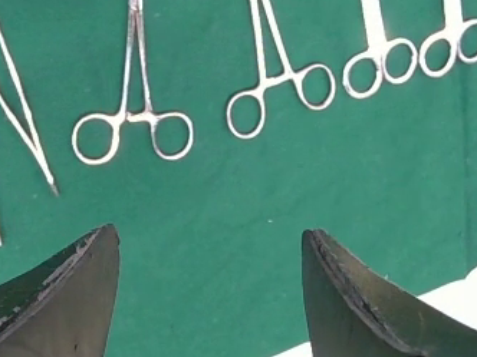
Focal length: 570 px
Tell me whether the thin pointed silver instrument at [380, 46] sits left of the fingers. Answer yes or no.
No.
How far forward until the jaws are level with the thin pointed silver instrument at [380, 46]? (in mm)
196 mm.
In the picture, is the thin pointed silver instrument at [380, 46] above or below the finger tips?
Above.
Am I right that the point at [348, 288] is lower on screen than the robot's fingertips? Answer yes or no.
Yes.
